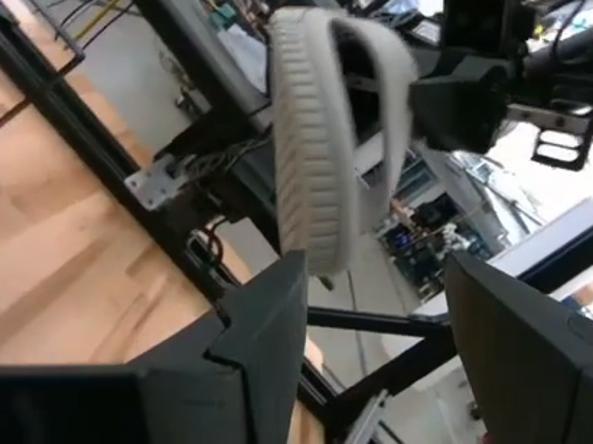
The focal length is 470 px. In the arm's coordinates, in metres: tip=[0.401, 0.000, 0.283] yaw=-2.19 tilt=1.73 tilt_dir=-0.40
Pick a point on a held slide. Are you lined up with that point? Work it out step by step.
Held slide: pixel (310, 129)
Where the gripper would land, going straight down: below the image
Gap right in the image: about -0.042 m
Gap up in the image: about 0.083 m
Image right, in the arm's axes = (cos(yaw), sin(yaw)) = (cos(-2.19), sin(-2.19)) = (-0.580, -0.814)
Image up, in the arm's axes = (-sin(yaw), cos(yaw)) = (0.814, -0.580)
Move = gap right * image right + gap up * image up = -0.042 * (-0.580, -0.814) + 0.083 * (0.814, -0.580) = (0.092, -0.014) m
New position = tip + move = (0.401, 0.000) + (0.092, -0.014) = (0.493, -0.014) m
Length of the move = sqrt(0.092^2 + (-0.014)^2) = 0.093 m
Lined up (within 0.02 m)? 0.093 >= 0.02, so no
